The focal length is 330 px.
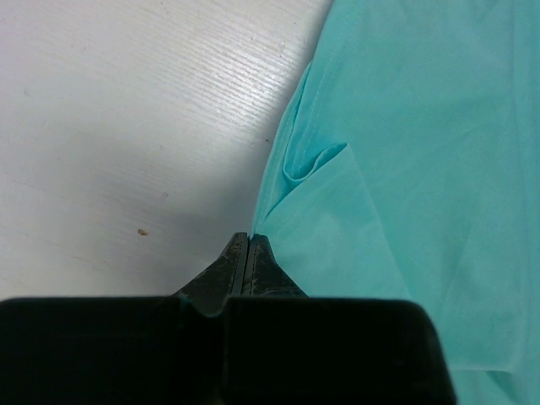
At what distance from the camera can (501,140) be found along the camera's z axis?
0.750ft

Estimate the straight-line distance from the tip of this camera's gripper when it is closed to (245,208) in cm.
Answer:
7.6

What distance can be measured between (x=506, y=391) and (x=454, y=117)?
0.231 metres

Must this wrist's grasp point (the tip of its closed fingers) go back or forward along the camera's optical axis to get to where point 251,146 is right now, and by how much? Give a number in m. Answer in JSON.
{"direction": "forward", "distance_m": 0.066}

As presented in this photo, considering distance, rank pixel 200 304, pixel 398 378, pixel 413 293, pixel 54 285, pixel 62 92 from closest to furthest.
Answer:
pixel 398 378 → pixel 200 304 → pixel 62 92 → pixel 54 285 → pixel 413 293

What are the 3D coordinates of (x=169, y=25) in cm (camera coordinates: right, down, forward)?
(-5.6, -10.7, 19.6)

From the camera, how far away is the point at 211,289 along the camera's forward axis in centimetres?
8.5

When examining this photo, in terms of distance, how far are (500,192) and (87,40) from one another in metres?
0.291

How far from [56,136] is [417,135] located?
0.232 meters

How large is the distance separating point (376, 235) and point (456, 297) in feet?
0.266

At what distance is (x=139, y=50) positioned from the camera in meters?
0.196

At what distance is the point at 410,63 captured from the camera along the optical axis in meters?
0.213

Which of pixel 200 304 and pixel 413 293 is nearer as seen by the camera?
pixel 200 304

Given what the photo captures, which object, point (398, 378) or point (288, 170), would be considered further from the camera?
point (288, 170)

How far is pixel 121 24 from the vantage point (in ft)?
0.631

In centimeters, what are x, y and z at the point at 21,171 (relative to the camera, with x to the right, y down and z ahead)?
(-14.9, -2.1, 20.1)

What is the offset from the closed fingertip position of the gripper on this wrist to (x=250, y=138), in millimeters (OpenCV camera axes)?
(-3, -60, 65)

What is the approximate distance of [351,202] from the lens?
0.228 metres

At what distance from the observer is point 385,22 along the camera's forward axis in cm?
20.5

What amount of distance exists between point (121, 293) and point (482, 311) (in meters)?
0.265

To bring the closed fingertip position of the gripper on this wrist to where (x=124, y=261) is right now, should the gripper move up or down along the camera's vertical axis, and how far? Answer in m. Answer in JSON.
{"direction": "down", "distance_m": 0.021}

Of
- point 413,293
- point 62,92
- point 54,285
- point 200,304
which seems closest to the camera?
point 200,304

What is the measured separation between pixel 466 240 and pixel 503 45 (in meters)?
0.133

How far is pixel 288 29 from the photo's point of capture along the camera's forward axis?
204 mm

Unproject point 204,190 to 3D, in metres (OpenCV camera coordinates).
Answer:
(-0.039, -0.010, 0.217)

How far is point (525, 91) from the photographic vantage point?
21.9 cm

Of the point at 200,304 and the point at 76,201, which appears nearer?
the point at 200,304
